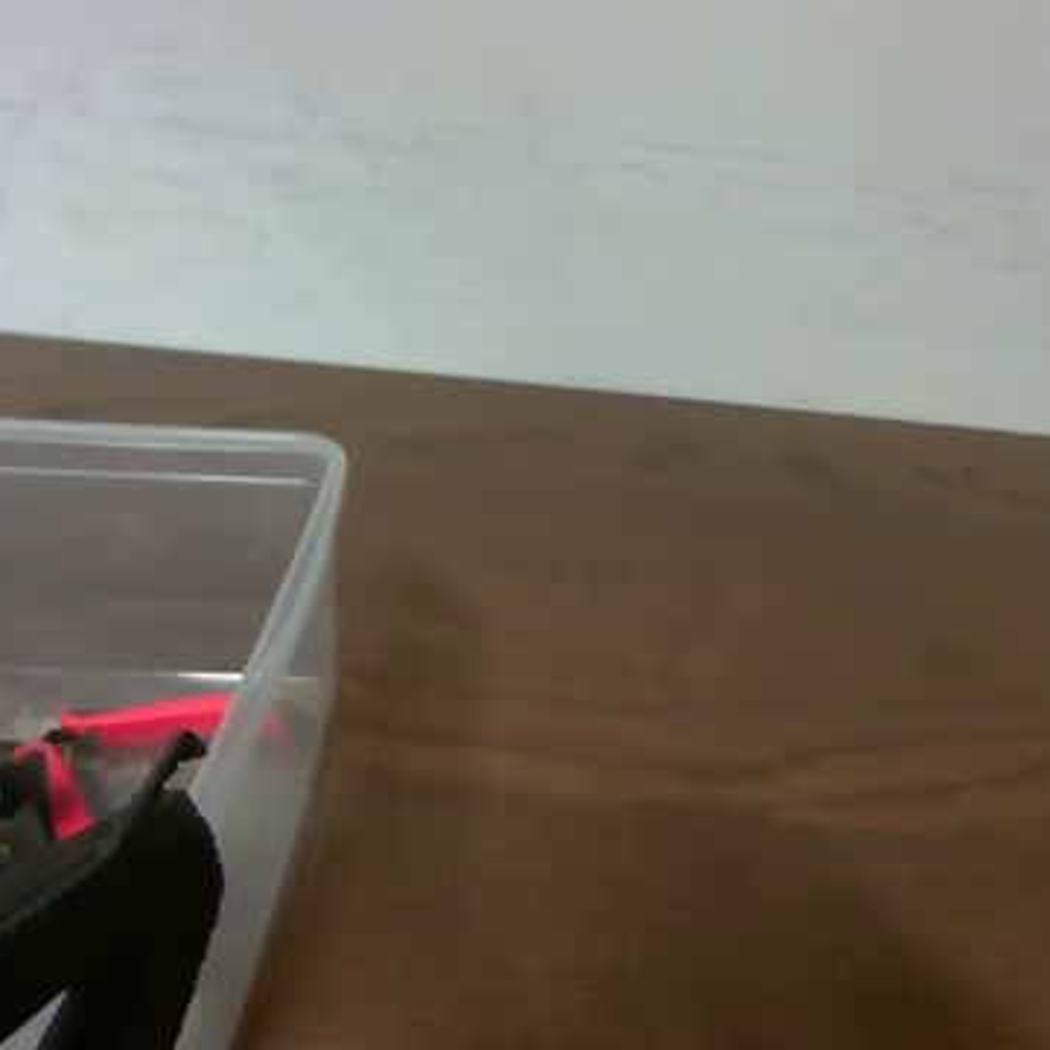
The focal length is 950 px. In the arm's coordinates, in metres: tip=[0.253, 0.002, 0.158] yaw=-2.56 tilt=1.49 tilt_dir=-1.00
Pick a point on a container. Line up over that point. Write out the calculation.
Container: pixel (4, 570)
Spot straight below the gripper: below the picture
Error right in the picture ~ -0.229 m
Error up in the picture ~ 0.219 m
Picture right, in the arm's axes = (cos(yaw), sin(yaw)) = (cos(-2.56), sin(-2.56)) = (-0.836, -0.549)
Picture up, in the arm's axes = (-sin(yaw), cos(yaw)) = (0.549, -0.836)
Move = error right * picture right + error up * picture up = -0.229 * (-0.836, -0.549) + 0.219 * (0.549, -0.836) = (0.312, -0.057) m
Target = tip + move = (0.253, 0.002) + (0.312, -0.057) = (0.565, -0.055) m
Distance to move = sqrt(0.312**2 + (-0.057)**2) = 0.317 m
Already lined up (within 0.02 m)? 0.317 >= 0.02, so no
